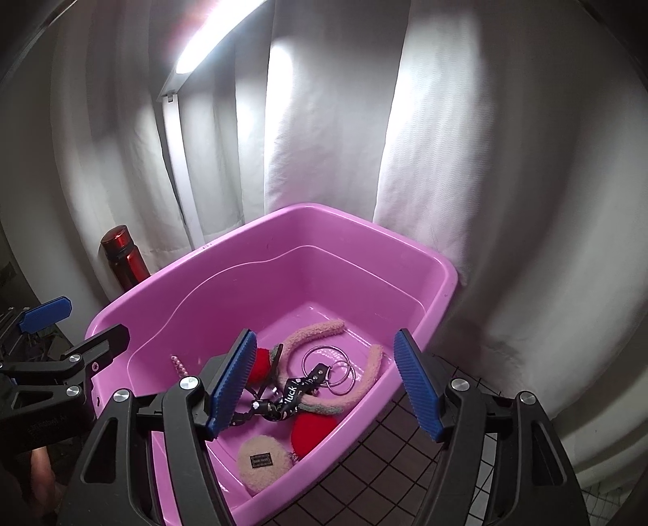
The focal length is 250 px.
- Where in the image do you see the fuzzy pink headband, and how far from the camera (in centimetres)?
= (320, 330), 39 cm
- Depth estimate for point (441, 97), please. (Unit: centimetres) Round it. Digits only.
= 16
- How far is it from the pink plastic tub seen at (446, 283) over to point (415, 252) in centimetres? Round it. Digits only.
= 6
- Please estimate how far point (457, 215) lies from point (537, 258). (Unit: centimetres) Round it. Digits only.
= 13
